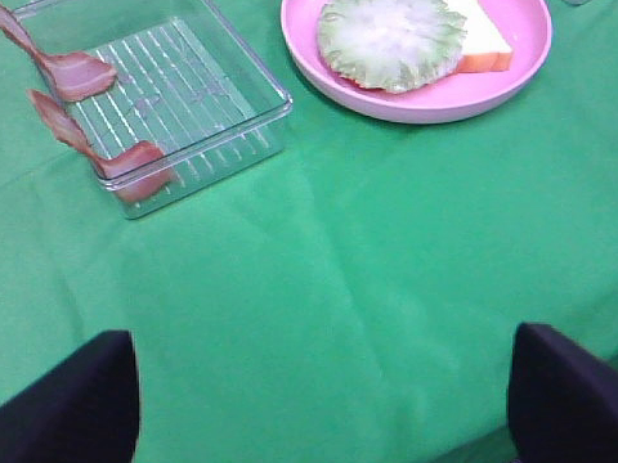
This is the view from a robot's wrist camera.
For my depth test, please say which of pixel [35, 283] and pixel [483, 53] is the farther object.
1. pixel [483, 53] 2. pixel [35, 283]
=> 1. pixel [483, 53]
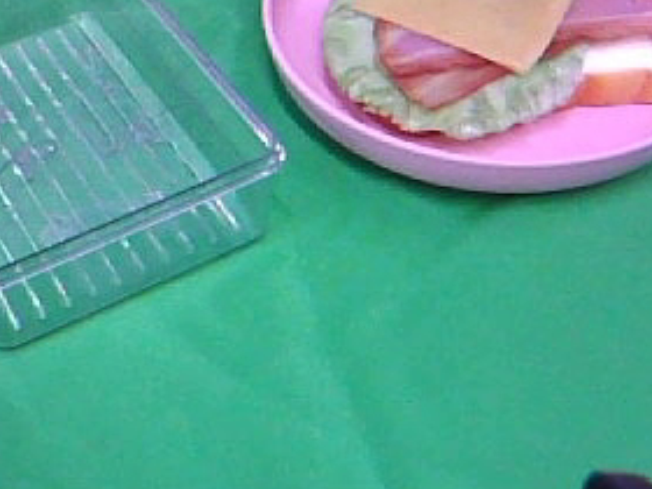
For my depth test, please say which of pixel [364, 294] and pixel [217, 52] is the farther object.
1. pixel [364, 294] 2. pixel [217, 52]
=> 2. pixel [217, 52]
